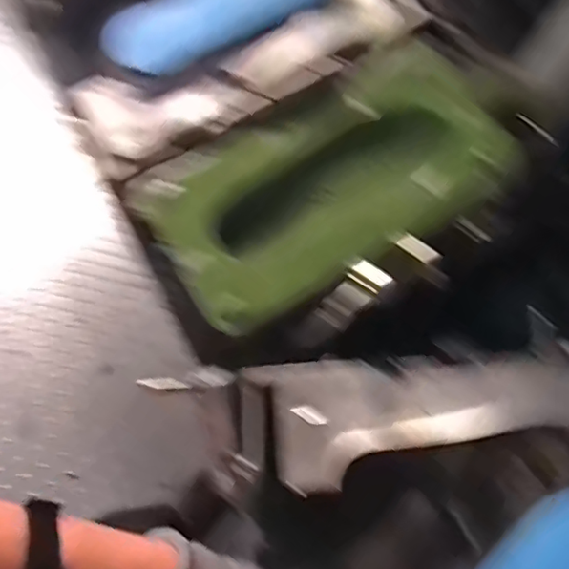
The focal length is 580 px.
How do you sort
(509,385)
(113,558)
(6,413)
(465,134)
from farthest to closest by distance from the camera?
(6,413) → (465,134) → (509,385) → (113,558)

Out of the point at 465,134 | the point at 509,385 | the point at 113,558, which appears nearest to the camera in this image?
the point at 113,558

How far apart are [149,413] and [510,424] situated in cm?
103.8

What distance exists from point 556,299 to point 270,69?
0.444 meters

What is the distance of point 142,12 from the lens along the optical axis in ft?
1.873

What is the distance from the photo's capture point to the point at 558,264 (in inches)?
28.50

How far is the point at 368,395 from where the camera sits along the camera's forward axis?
0.517 m

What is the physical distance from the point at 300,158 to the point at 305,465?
0.289 meters

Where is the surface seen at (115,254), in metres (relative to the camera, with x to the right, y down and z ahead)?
(-0.411, -0.073, 1.414)

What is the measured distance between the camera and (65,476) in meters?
1.361

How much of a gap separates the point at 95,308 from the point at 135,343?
121mm

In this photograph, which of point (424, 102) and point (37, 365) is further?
point (37, 365)

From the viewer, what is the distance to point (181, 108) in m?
0.579

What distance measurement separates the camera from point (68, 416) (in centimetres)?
137.1

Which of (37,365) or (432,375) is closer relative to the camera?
(432,375)

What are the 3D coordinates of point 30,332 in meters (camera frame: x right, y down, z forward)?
(-0.587, 0.111, 1.345)

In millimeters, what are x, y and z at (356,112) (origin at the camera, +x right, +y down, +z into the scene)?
(72, -172, 581)

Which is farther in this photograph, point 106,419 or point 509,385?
point 106,419

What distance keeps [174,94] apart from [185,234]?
0.141 metres

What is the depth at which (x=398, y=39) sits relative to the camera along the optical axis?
603mm

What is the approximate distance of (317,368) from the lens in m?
0.529

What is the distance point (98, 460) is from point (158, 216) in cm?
98.0

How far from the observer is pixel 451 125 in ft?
1.901
